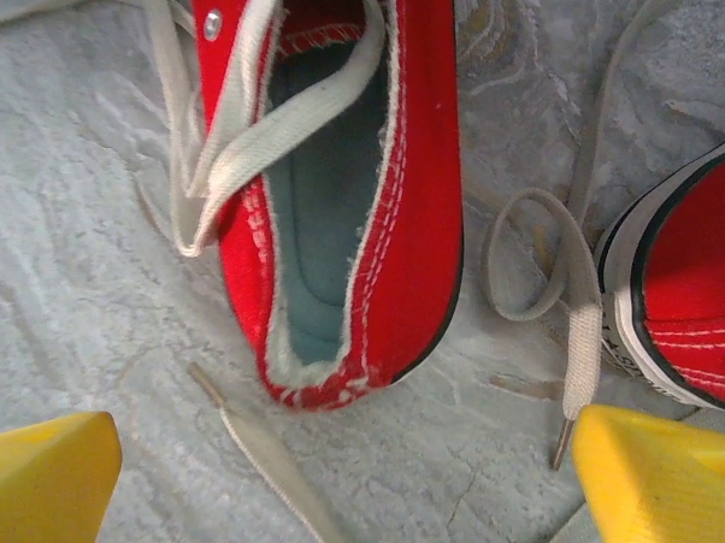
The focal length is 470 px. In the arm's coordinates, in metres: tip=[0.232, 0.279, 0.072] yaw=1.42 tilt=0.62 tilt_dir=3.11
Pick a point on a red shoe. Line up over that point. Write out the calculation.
Red shoe: pixel (378, 208)
Going straight down, the gripper lands at: (360, 398)
Offset right in the image ~ 0.008 m
Offset up in the image ~ 0.044 m
Image right, in the arm's axes = (cos(yaw), sin(yaw)) = (cos(1.42), sin(1.42)) = (0.150, 0.989)
Image up, in the arm's axes = (-sin(yaw), cos(yaw)) = (-0.989, 0.150)
Move = offset right * image right + offset up * image up = 0.008 * (0.150, 0.989) + 0.044 * (-0.989, 0.150) = (-0.042, 0.015) m
Goal = tip + move = (0.232, 0.279) + (-0.042, 0.015) = (0.190, 0.294) m
Length of the move = sqrt((-0.042)**2 + 0.015**2) = 0.045 m
Already lined up (within 0.02 m)? 0.045 >= 0.02, so no
